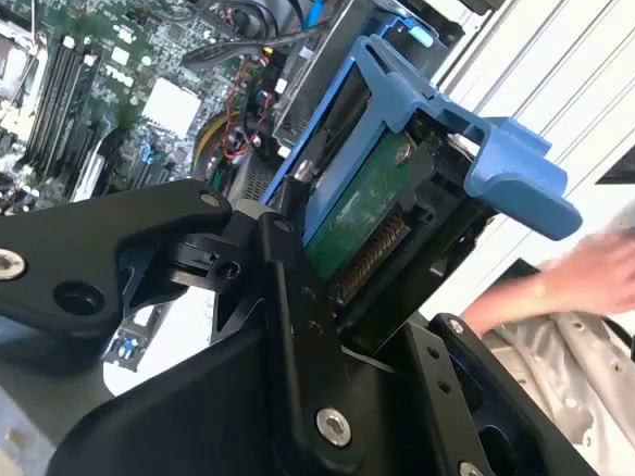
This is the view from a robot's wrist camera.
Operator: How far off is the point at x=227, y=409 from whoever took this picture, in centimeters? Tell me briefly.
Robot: 6.7 cm from the camera.
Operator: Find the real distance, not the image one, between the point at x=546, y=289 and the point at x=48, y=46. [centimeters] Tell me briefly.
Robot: Somewhere around 64.9 cm.
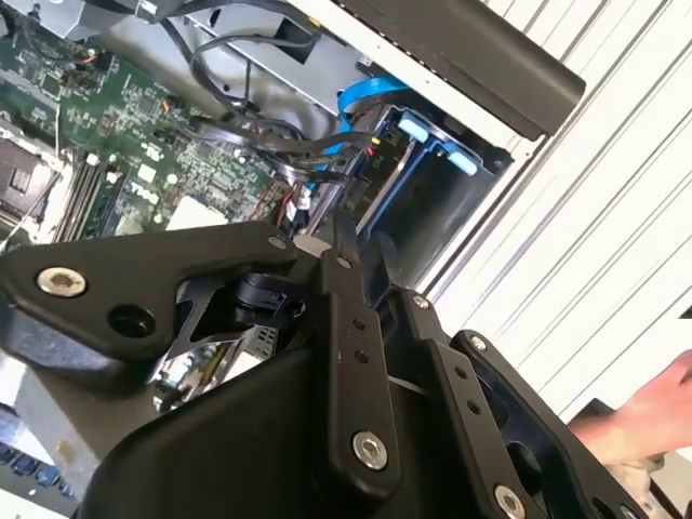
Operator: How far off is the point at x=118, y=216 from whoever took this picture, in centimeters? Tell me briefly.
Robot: 39.7 cm from the camera.
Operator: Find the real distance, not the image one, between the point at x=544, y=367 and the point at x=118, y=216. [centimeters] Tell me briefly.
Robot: Somewhere around 44.5 cm.
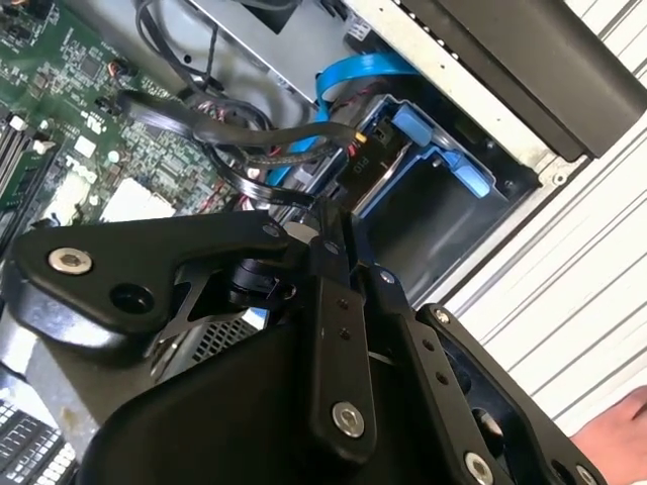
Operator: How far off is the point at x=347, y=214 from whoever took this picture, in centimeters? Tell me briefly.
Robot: 15.7 cm from the camera.
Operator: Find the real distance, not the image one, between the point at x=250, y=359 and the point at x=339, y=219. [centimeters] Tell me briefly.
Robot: Somewhere around 7.6 cm.
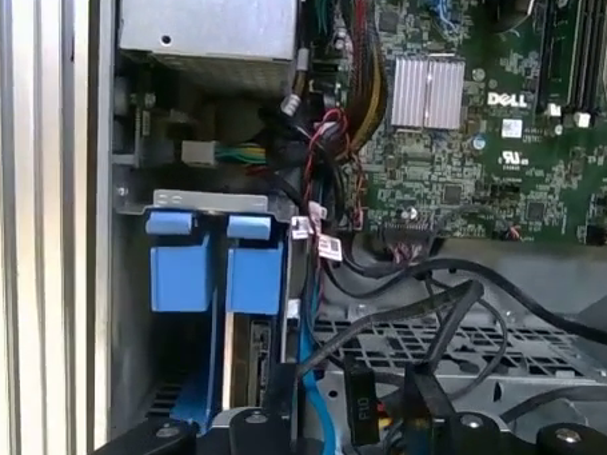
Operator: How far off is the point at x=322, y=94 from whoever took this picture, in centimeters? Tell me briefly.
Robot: 32.7 cm from the camera.
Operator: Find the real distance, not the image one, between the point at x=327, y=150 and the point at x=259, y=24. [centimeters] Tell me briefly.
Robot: Somewhere around 8.9 cm.
